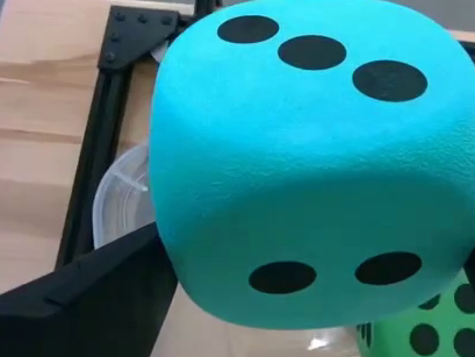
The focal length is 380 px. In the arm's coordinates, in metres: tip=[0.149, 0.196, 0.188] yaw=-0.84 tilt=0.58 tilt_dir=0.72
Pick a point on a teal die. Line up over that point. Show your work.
Teal die: pixel (321, 158)
Where the gripper would land: (323, 227)
Gap right in the picture: about -0.005 m
Gap up in the picture: about 0.010 m
Picture right, in the arm's axes = (cos(yaw), sin(yaw)) = (cos(-0.84), sin(-0.84)) = (0.667, -0.745)
Picture up, in the arm's axes = (-sin(yaw), cos(yaw)) = (0.745, 0.667)
Move = gap right * picture right + gap up * picture up = -0.005 * (0.667, -0.745) + 0.010 * (0.745, 0.667) = (0.004, 0.010) m
Goal = tip + move = (0.149, 0.196) + (0.004, 0.010) = (0.153, 0.206) m
Distance to move = sqrt(0.004^2 + 0.010^2) = 0.011 m
Lined up before the move (within 0.02 m)? 0.011 < 0.02, so yes
